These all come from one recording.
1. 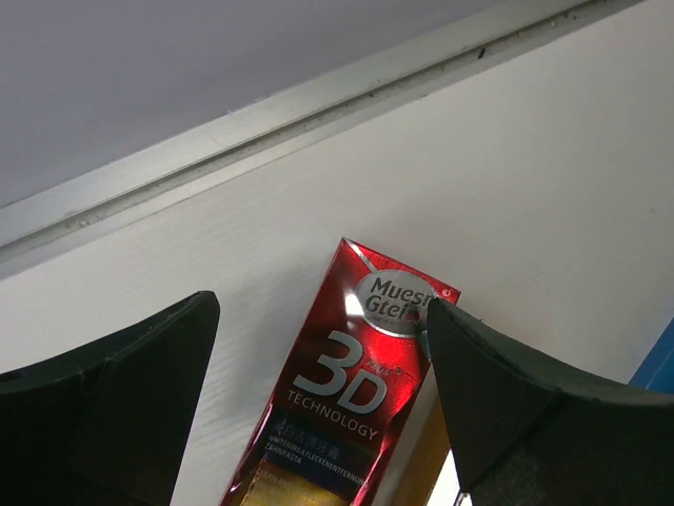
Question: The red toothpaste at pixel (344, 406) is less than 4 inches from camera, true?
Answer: no

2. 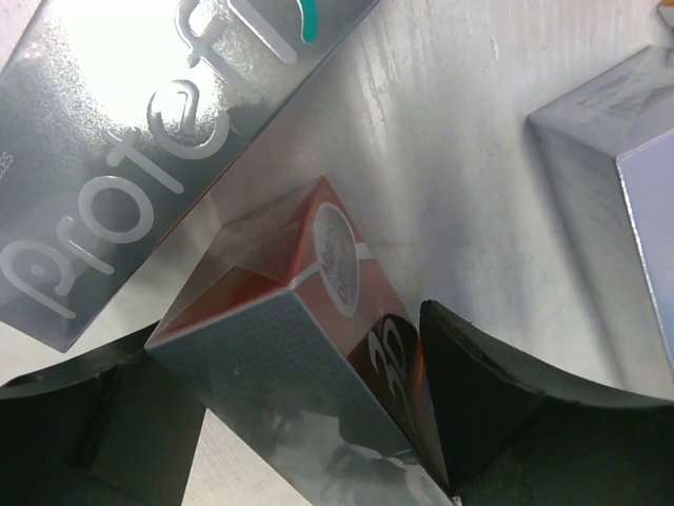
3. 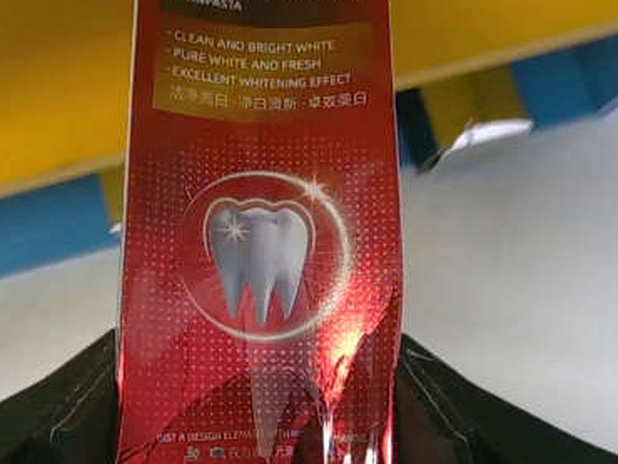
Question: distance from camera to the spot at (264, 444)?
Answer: Roughly 4.6 inches from the viewpoint.

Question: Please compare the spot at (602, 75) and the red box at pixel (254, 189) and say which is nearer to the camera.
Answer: Pretty sure it's the red box at pixel (254, 189).

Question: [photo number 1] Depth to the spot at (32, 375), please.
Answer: About 3.0 inches.

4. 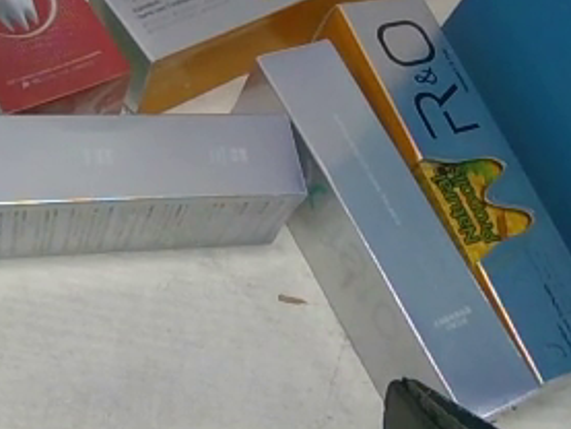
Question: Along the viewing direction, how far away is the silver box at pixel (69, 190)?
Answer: 11.0 inches, roughly.

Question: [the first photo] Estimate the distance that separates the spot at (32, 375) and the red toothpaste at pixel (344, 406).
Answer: roughly 4.5 inches

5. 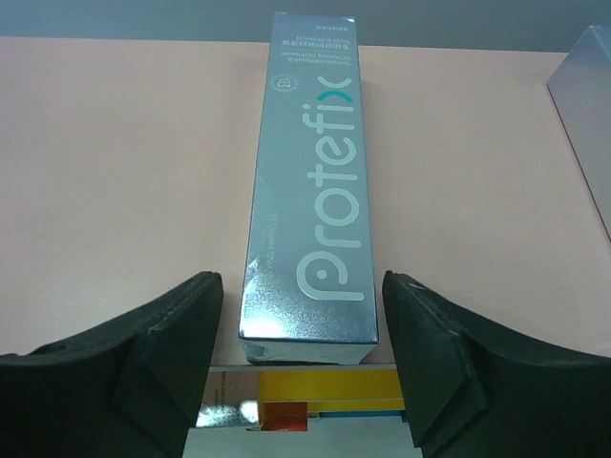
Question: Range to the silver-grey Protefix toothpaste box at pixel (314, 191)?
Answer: 5.3 inches.

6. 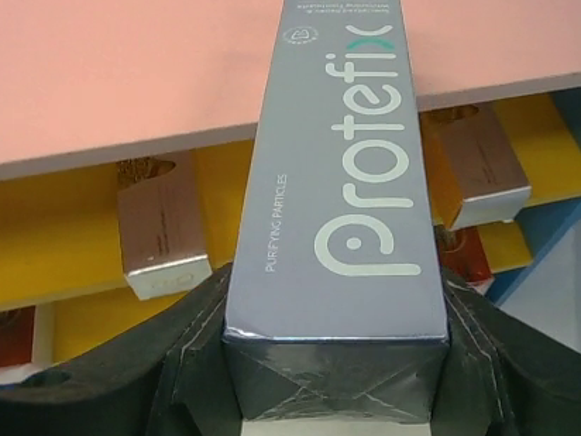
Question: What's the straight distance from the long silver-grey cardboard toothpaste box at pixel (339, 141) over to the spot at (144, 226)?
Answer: Straight line: 8.2 inches.

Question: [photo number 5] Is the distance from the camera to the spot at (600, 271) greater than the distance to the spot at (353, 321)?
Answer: yes

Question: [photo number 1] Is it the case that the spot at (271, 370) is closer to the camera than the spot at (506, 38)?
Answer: yes

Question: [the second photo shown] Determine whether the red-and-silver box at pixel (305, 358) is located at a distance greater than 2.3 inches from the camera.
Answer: yes

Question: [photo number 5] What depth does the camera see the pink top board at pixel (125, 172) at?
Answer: About 7.4 inches from the camera.

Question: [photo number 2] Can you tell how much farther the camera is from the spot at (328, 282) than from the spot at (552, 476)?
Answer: That's about 1.2 inches.

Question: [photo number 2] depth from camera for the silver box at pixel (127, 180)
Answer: That's 3.5 inches.

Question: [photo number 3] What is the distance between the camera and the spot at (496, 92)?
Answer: 13.0 inches, roughly.

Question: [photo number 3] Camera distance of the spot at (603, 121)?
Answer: It's about 14.9 inches away.

